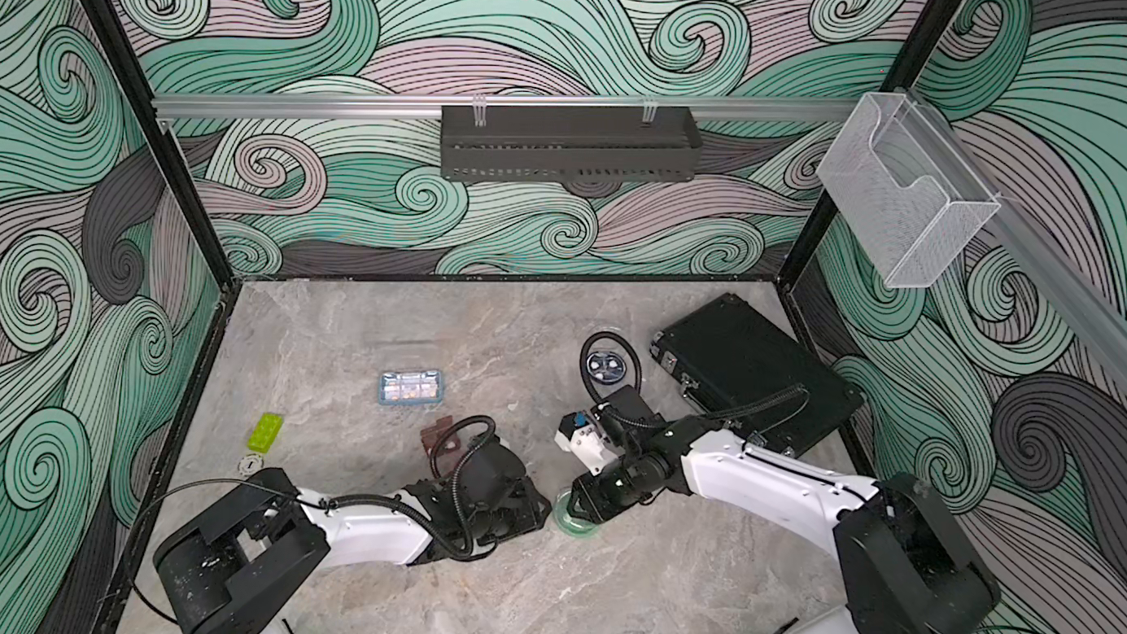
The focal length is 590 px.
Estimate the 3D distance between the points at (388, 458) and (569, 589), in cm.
34.6
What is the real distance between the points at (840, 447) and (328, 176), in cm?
101.7
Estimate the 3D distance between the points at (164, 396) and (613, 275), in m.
0.907
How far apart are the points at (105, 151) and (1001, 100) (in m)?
1.254
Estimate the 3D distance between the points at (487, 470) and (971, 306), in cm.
71.5
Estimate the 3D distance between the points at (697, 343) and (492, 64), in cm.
59.4
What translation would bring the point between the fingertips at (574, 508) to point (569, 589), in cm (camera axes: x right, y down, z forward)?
-1.3, 10.6, -3.2
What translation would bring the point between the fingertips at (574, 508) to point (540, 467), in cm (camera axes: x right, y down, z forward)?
-4.0, -3.5, 10.6
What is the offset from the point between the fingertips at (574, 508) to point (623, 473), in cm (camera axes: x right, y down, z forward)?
4.5, -8.0, -11.3
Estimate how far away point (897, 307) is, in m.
0.965
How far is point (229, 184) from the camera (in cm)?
110.8
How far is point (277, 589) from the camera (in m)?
0.454
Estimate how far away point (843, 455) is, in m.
0.979
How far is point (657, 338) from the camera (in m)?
1.067
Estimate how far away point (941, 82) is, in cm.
87.1
